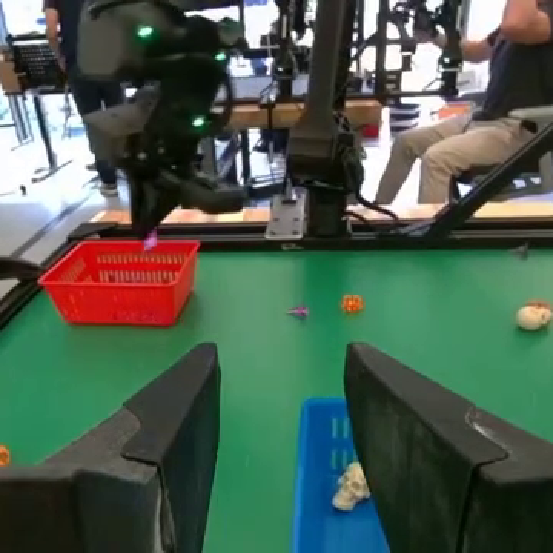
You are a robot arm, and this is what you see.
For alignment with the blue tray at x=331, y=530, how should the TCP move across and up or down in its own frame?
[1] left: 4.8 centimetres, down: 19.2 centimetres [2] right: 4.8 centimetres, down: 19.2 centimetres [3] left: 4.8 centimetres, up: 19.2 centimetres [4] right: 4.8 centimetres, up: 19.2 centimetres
[2] right: 4.8 centimetres, down: 19.2 centimetres
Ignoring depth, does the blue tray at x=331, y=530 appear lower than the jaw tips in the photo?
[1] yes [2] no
[1] yes
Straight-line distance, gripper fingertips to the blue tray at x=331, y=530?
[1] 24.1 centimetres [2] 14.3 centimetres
[1] 24.1 centimetres
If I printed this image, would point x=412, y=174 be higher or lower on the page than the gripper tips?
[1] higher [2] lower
[1] higher
